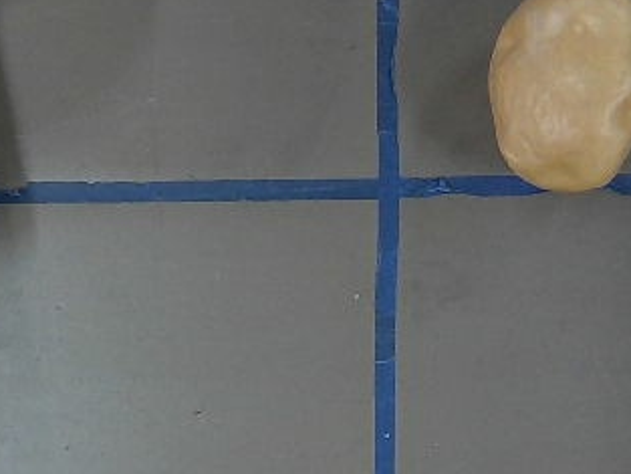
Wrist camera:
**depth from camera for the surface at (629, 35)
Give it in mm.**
410 mm from the camera.

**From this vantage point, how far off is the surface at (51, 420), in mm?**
That's 448 mm.

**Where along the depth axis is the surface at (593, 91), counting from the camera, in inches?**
It's 15.9 in away.

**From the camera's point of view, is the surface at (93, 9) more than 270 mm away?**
yep

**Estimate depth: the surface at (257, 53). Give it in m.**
I'd estimate 0.450 m.

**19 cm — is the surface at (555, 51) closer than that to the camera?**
nope

